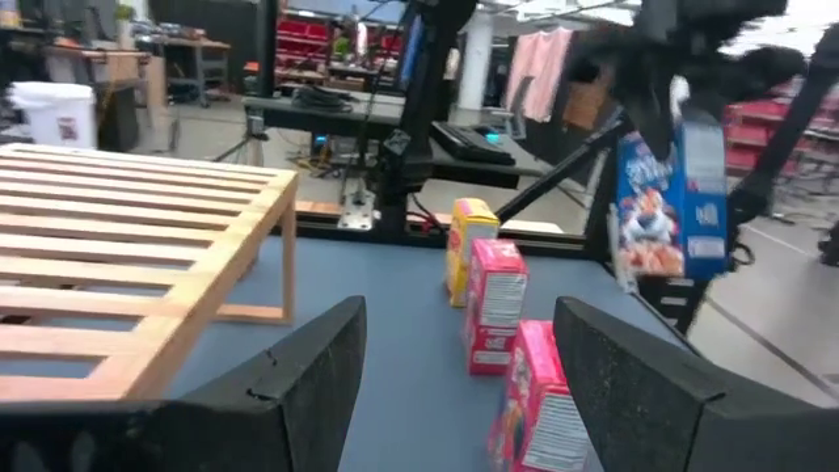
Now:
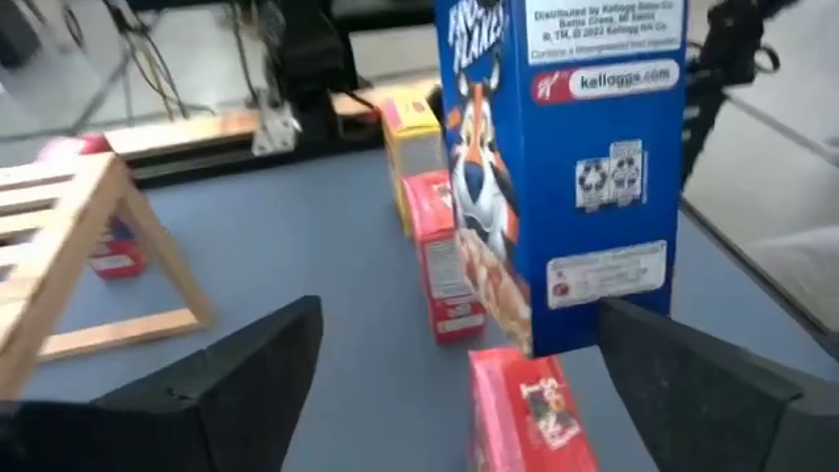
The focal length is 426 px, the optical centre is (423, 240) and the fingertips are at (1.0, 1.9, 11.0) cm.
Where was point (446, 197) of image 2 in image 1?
[505, 251]
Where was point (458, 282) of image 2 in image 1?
[504, 313]
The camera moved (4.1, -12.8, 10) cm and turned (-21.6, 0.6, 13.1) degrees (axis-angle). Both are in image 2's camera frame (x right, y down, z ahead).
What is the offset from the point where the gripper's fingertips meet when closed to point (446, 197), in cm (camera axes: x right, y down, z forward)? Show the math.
In image 1: (505, 251)
Lens distortion: small
Corrected for the turn = (505, 251) rotated by (21.6, -0.6, -13.1) degrees = (487, 65)
Disparity in y = 65 - 197 = -132 px
Pixels from centre = 65 - 240 = -175 px
Depth = (focal length × move down - pixels from centre × move ahead) / disparity = (426 × (-12.8) - (-175) × 10) / (-132) = (-5452.8 - (-1750)) / (-132) = -3702.8 / (-132) = 28.1 cm
Right of the camera = (x - centre x) × depth / focal length = (446 - 423) × 28.1 / 426 = 1.5 cm
Down from the camera = (y - centre y) × depth / focal length = (197 - 240) × 28.1 / 426 = -2.8 cm
Offset = (right, down, depth) - fingertips = (1.5, -2.8, 28.1) - (1.0, 1.9, 11.0) = (0.5, -4.7, 17.1) cm
Would closing now pinch that exact spot? no
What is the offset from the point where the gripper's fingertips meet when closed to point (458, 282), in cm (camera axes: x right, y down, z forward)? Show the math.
In image 1: (504, 313)
Lens distortion: small
Corrected for the turn = (504, 313) rotated by (21.6, -0.6, -13.1) degrees = (497, 132)
Disparity in y = 132 - 282 = -150 px
Pixels from centre = 132 - 240 = -108 px
Depth = (focal length × move down - pixels from centre × move ahead) / disparity = (426 × (-12.8) - (-108) × 10) / (-150) = (-5452.8 - (-1080)) / (-150) = -4372.8 / (-150) = 29.2 cm
Right of the camera = (x - centre x) × depth / focal length = (458 - 423) × 29.2 / 426 = 2.4 cm
Down from the camera = (y - centre y) × depth / focal length = (282 - 240) × 29.2 / 426 = 2.9 cm
Offset = (right, down, depth) - fingertips = (2.4, 2.9, 29.2) - (1.0, 1.9, 11.0) = (1.4, 1.0, 18.2) cm
Would closing now pinch that exact spot? no
